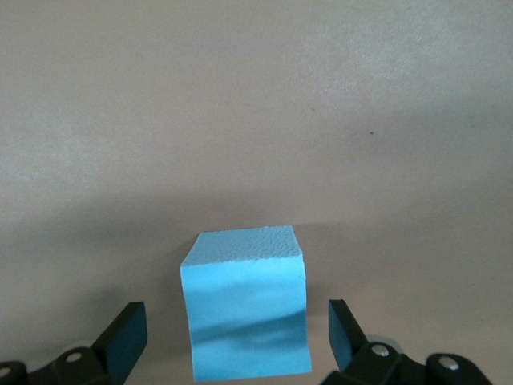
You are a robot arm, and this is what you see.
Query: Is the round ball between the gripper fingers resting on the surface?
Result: It isn't a ball; the object there is a block with flat faces and straight edges.
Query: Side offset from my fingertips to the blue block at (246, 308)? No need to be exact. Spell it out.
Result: Five millimetres right
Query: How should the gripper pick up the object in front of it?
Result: Close both fingers gently on opposite sides.
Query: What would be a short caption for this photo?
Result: Blue block between two black gripper fingers
